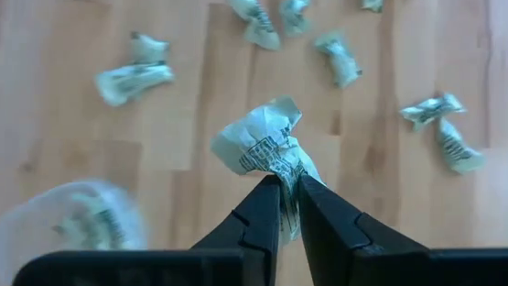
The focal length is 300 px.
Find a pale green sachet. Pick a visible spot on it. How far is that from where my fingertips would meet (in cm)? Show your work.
Where the fingertips would meet: at (295, 191), depth ≈ 10.9 cm
Pale green sachet: at (464, 159), depth ≈ 26.6 cm
Forward = object depth − fingertip depth = 26.6 − 10.9 = 15.7 cm
Right of the fingertips ≈ 16.8 cm
Down from the fingertips ≈ -0.1 cm
Straight-line distance = √(forward² + right² + down²) = √(15.7² + 16.8² + (-0.1)²) = 23.0 cm
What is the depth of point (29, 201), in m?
0.247
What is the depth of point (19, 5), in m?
0.261
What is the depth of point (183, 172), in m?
0.258
